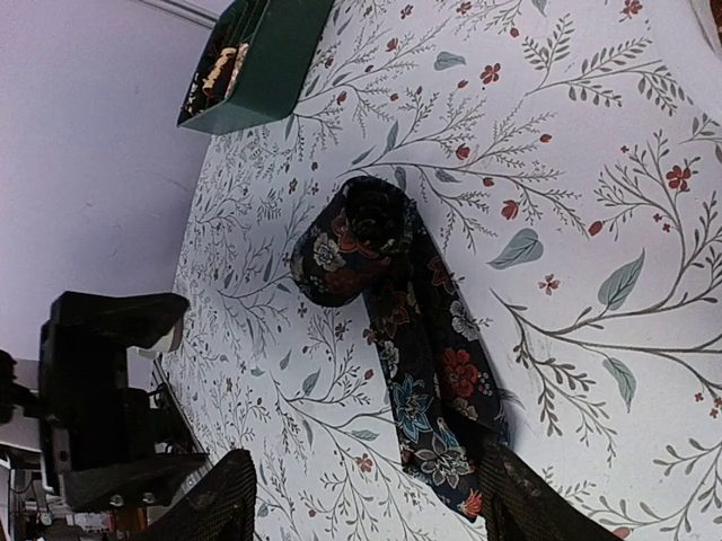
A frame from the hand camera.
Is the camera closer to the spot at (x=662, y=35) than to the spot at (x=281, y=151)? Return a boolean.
True
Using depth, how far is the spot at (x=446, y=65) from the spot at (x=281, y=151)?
About 23.6 centimetres.
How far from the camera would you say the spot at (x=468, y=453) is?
About 18.2 centimetres.
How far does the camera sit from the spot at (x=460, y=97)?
About 24.6 centimetres.
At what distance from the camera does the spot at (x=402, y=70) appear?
About 29.7 centimetres.
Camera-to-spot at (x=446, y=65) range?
About 25.9 centimetres.
